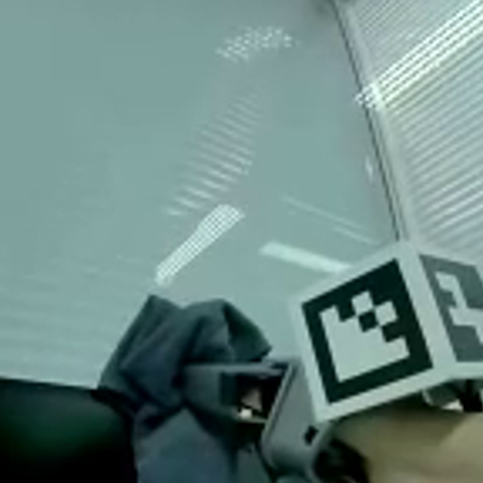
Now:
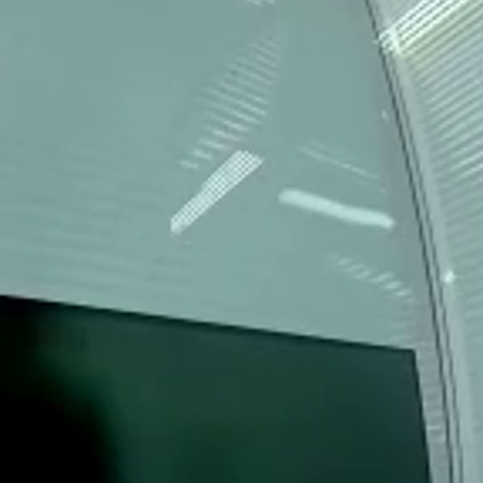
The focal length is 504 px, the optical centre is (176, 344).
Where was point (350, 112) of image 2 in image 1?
[333, 164]
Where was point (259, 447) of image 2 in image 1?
out of view
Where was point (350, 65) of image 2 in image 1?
[333, 119]
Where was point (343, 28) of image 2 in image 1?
[326, 84]
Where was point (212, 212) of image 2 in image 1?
[199, 265]
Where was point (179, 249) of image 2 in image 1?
hidden
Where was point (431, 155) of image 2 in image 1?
[412, 206]
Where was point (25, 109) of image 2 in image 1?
[13, 159]
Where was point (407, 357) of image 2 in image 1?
hidden
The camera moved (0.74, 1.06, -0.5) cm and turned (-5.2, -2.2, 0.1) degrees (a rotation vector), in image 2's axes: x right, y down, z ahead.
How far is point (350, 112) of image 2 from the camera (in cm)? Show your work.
Match in image 1: (333, 164)
Lens distortion: too large to triangulate
Estimated depth ≈ 85.2 cm
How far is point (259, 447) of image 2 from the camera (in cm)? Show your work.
Match in image 1: out of view, so can't triangulate
Estimated depth ≈ 39.2 cm
